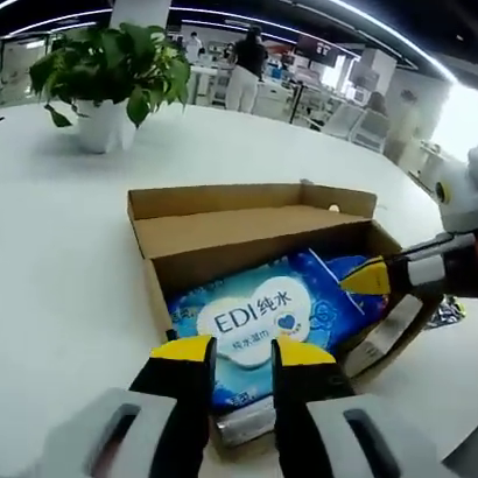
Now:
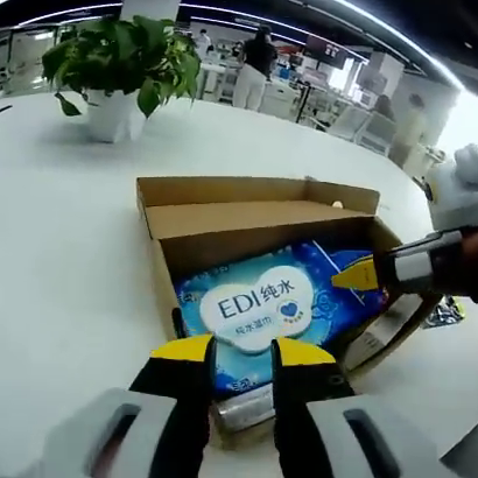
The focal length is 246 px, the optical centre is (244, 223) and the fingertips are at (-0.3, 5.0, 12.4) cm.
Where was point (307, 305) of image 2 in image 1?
[304, 317]
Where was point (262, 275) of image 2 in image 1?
[259, 288]
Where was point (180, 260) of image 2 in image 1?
[174, 276]
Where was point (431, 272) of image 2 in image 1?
[445, 276]
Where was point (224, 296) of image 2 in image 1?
[220, 311]
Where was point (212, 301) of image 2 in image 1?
[209, 316]
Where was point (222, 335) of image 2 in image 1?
[219, 350]
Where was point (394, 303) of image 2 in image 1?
[394, 309]
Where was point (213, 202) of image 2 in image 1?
[207, 211]
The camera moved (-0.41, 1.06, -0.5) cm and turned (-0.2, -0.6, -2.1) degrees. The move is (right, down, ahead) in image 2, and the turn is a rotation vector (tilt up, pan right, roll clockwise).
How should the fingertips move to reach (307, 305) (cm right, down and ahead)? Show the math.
Match in image 1: (304, 317)
Lens distortion: too large to triangulate
Depth by eye: about 21.7 cm
Right of the camera: about 5.9 cm
Down from the camera: about 7.7 cm
From the fingertips = (right, down, depth) - fingertips = (5.9, 7.7, 21.7) - (-0.3, 5.0, 12.4) = (6.2, 2.7, 9.3) cm
Between the fingers? no
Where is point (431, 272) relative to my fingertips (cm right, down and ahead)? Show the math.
Match in image 1: (445, 276)
Lens distortion: too large to triangulate
Depth by eye: about 15.7 cm
Right of the camera: about 15.5 cm
Down from the camera: about 4.0 cm
From the fingertips = (right, down, depth) - fingertips = (15.5, 4.0, 15.7) - (-0.3, 5.0, 12.4) = (15.8, -1.0, 3.3) cm
Between the fingers? no
